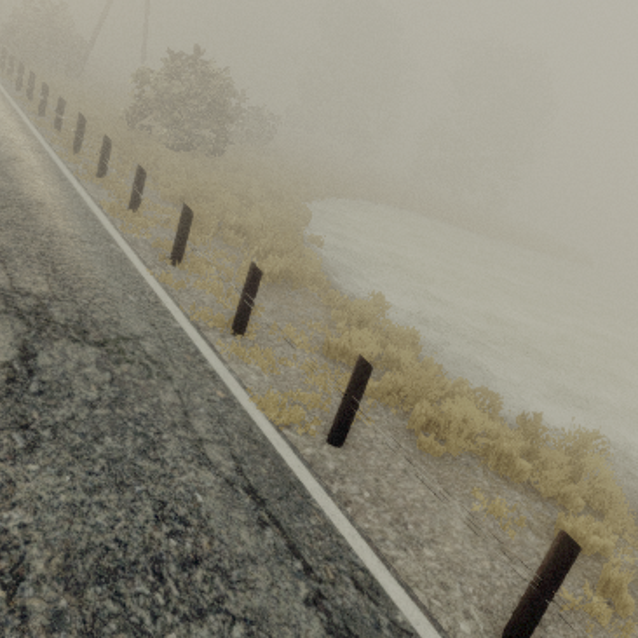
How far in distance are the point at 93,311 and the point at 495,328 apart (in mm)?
10711

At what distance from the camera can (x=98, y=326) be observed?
6.36m

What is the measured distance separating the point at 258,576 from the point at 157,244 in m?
7.63

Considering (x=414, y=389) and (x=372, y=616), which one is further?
(x=414, y=389)

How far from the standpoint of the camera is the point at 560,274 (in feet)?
106

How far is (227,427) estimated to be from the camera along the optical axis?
5327 millimetres

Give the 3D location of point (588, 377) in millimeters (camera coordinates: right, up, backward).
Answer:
(6646, -1432, -13006)

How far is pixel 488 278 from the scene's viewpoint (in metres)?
22.3

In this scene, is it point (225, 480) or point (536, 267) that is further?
point (536, 267)

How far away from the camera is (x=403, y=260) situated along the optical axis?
19.2m

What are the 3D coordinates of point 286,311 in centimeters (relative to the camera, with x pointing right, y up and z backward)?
(-49, 13, -945)

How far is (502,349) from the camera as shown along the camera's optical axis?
12.7 metres

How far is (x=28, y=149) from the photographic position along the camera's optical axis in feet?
44.1

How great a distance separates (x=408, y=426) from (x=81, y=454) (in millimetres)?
3796

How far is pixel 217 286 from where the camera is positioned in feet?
30.1

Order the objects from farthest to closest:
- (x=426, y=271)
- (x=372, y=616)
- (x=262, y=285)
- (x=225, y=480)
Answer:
(x=426, y=271), (x=262, y=285), (x=225, y=480), (x=372, y=616)

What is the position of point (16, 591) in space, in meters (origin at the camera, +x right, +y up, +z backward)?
(-1.58, -1.45, -3.14)

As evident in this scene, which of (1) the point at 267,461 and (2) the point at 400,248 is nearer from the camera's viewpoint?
(1) the point at 267,461

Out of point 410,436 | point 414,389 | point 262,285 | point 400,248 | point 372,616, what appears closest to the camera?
point 372,616

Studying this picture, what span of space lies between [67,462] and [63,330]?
7.19 ft

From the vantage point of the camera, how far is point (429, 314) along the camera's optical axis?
44.0 ft
